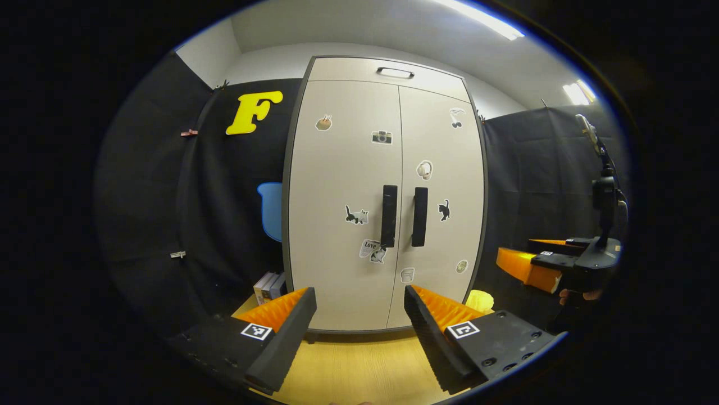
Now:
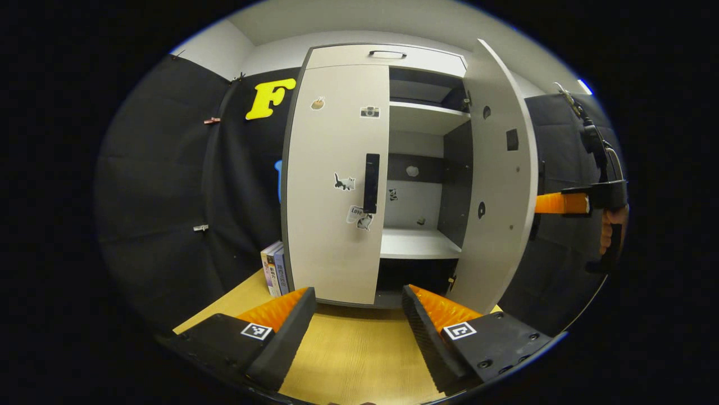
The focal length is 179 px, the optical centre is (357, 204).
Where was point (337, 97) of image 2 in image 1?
[345, 117]
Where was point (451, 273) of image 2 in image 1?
hidden
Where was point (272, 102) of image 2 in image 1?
[255, 116]
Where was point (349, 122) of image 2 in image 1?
[360, 147]
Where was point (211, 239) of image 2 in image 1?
[190, 268]
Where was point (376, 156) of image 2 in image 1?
[394, 188]
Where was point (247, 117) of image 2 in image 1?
[227, 131]
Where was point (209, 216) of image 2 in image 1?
[185, 242]
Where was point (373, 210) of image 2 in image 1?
[390, 244]
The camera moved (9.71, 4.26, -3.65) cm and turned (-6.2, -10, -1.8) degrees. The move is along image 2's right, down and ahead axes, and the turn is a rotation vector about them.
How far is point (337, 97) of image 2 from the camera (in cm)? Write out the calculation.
In image 1: (345, 117)
Lens distortion: too large to triangulate
Depth ≈ 39.5 cm
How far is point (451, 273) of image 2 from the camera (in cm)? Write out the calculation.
In image 1: hidden, so can't triangulate
Depth ≈ 47.7 cm
